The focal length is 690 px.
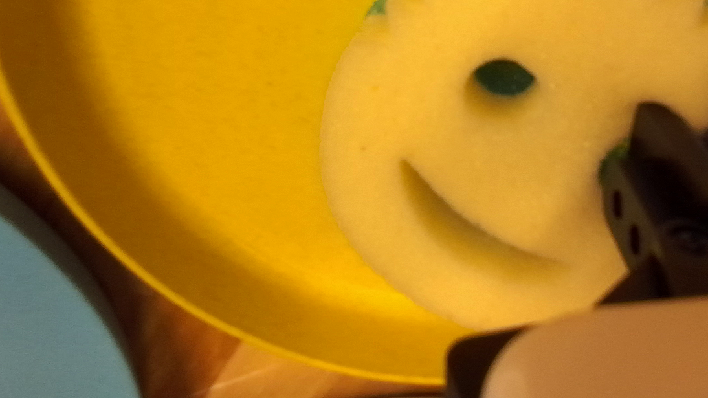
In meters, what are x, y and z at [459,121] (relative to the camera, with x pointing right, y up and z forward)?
(0.023, 0.017, 0.147)

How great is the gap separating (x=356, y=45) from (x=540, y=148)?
0.150ft

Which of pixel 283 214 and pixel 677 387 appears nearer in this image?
pixel 677 387

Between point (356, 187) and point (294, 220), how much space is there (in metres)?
0.063

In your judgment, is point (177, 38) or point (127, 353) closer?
point (177, 38)

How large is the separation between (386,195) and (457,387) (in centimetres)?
6.7

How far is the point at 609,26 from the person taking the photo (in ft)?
0.436

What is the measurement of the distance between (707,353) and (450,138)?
8.5 cm

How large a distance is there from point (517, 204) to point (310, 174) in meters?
0.073

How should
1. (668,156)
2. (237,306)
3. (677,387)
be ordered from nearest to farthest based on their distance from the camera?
1. (677,387)
2. (668,156)
3. (237,306)

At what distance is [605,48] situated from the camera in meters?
0.135

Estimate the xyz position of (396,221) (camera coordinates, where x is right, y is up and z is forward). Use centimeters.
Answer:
(1.0, -0.5, 16.0)

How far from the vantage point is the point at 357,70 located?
0.477 feet

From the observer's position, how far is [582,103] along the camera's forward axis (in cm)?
14.1

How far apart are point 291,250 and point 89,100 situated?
0.075 meters

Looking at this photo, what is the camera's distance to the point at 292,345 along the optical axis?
0.717 ft

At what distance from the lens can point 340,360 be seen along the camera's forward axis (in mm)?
223

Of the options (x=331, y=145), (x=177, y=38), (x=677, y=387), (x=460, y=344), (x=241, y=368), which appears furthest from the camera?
(x=241, y=368)

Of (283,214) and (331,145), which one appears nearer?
(331,145)

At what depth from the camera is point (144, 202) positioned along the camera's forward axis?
0.203 metres

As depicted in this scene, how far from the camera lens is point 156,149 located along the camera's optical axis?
20.1 centimetres

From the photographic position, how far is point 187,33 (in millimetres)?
183

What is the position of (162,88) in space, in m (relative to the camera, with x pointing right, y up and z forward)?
(-0.052, 0.030, 0.191)
